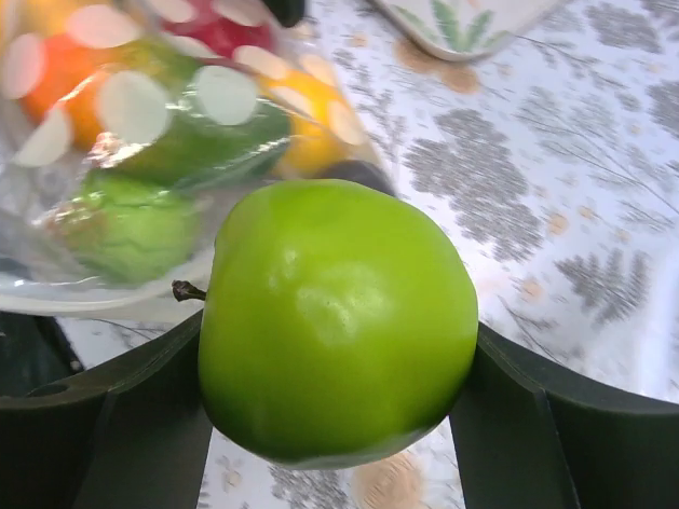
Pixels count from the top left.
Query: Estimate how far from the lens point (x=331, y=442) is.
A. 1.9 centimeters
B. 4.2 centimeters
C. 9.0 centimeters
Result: C. 9.0 centimeters
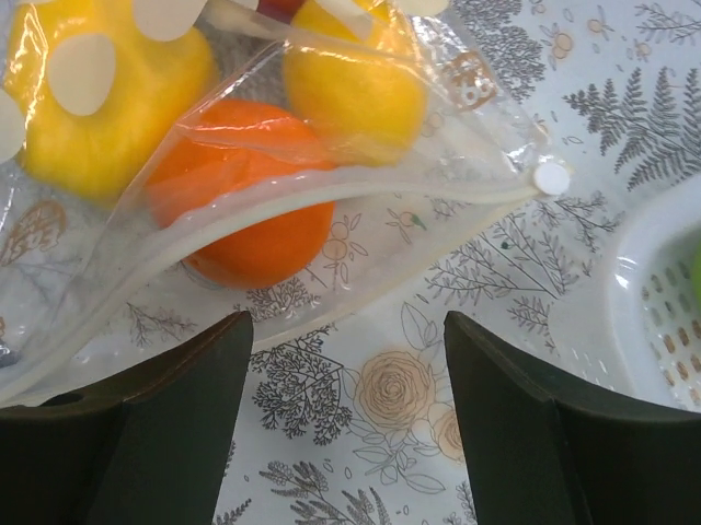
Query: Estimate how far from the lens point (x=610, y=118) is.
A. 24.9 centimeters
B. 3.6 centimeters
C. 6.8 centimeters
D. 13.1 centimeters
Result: A. 24.9 centimeters
